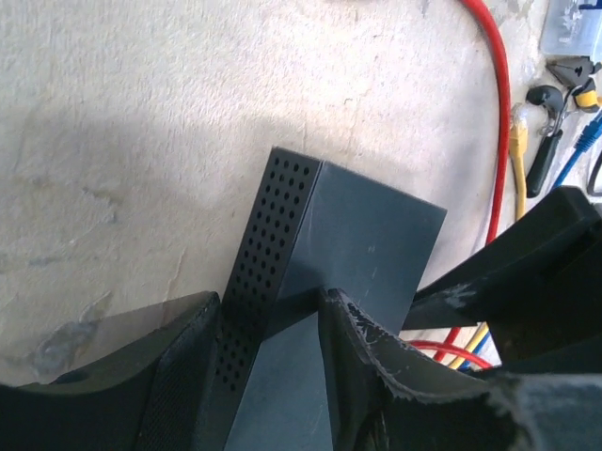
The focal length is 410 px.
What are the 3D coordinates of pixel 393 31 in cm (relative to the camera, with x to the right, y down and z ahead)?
(3.9, -8.1, 16.8)

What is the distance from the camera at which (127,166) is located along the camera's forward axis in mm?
111

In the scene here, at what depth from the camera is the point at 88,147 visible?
103 millimetres

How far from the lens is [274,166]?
142mm

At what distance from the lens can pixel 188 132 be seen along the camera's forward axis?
0.395 ft

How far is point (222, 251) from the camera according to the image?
14.3cm

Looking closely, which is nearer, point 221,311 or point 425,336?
point 221,311

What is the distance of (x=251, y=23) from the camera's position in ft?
0.404

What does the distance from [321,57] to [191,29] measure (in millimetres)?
52

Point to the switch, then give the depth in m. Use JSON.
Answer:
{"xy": [362, 235], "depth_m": 0.158}

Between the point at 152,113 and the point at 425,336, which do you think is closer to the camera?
the point at 152,113

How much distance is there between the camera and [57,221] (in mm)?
103

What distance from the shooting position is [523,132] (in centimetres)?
29.0

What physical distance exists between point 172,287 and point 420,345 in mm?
210

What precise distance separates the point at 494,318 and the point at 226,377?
0.520 ft

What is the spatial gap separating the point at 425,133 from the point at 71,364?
7.28 inches

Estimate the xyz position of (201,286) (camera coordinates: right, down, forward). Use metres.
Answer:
(-0.035, 0.021, 0.142)
